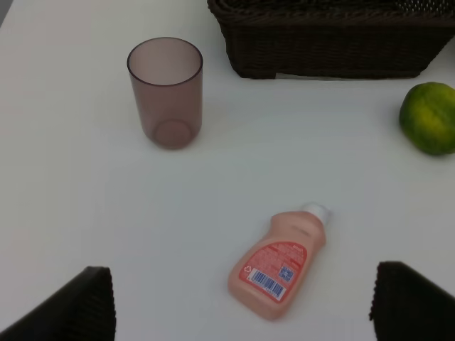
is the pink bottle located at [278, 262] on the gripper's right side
Yes.

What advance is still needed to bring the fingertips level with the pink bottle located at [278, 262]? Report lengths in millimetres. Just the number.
201

